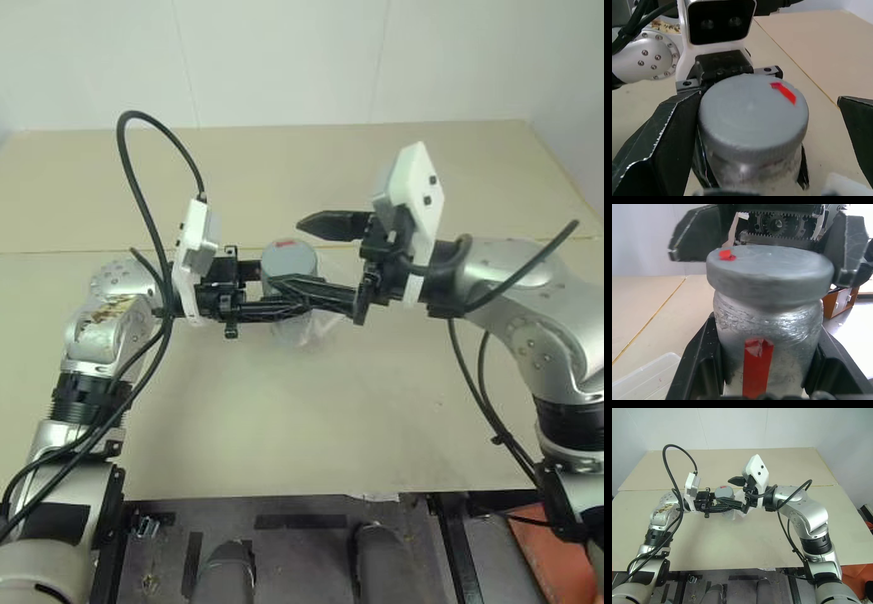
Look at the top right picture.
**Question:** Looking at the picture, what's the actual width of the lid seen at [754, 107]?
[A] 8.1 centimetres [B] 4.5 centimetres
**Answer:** B

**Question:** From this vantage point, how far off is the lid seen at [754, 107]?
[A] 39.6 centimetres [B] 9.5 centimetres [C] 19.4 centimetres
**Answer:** B

